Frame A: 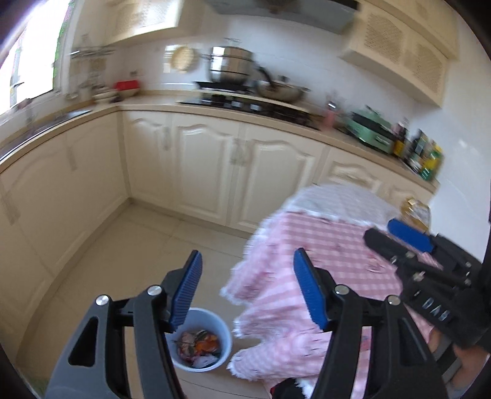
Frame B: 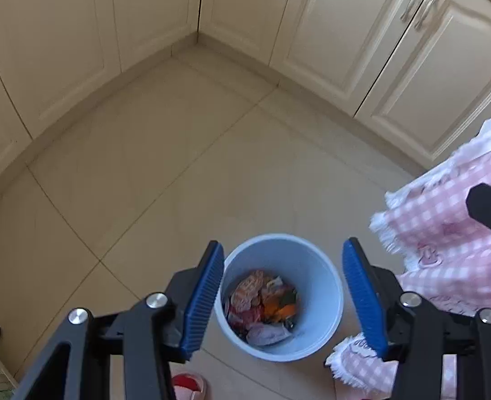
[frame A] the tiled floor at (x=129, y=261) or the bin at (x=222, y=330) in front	The bin.
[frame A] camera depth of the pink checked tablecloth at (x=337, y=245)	0.331 meters.
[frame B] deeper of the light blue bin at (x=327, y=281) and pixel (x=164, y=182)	Pixel (x=164, y=182).
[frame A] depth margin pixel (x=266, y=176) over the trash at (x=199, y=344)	0.316 meters.
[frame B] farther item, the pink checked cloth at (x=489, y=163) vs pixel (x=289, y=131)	Pixel (x=289, y=131).
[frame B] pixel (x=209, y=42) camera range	1.127 meters.
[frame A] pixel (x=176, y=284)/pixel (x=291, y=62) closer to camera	Pixel (x=176, y=284).
